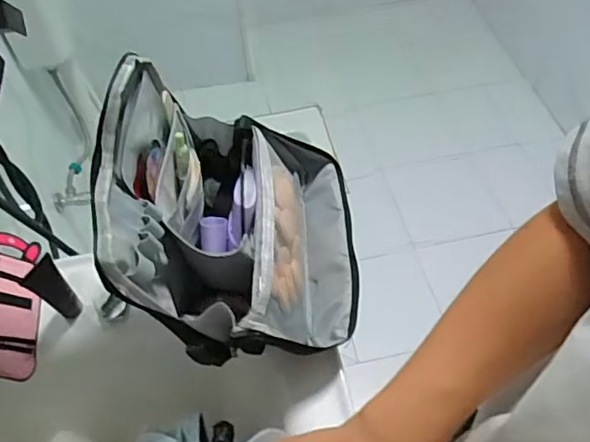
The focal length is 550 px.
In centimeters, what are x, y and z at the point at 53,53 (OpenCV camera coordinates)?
(-64.6, -44.8, 147.5)

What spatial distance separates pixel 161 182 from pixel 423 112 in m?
2.112

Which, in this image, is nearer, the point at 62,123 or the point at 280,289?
the point at 280,289

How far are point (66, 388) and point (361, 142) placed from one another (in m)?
1.917

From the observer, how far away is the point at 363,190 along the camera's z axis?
1.987 m

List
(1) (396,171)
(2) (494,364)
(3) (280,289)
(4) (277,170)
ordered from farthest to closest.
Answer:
1. (1) (396,171)
2. (4) (277,170)
3. (3) (280,289)
4. (2) (494,364)

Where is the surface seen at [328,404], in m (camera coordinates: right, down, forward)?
(0.030, 0.167, 0.499)

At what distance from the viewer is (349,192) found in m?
2.007

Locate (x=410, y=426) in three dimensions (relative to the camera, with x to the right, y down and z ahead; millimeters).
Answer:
(69, 123, 328)

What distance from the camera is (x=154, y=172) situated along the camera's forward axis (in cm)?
49.0

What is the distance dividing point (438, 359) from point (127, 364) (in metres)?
0.414

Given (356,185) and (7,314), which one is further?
(356,185)

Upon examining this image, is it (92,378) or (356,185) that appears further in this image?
(356,185)

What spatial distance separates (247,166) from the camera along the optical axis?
1.799ft

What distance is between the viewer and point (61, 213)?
4.827 feet

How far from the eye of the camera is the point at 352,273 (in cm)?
55.8

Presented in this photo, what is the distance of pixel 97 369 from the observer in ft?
2.010

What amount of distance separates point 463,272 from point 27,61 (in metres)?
1.414

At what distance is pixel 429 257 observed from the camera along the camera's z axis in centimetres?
179.8

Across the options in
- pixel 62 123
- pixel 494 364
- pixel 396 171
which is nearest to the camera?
pixel 494 364

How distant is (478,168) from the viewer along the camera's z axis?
6.355ft

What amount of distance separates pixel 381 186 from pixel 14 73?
3.920 ft

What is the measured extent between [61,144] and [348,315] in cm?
131.5
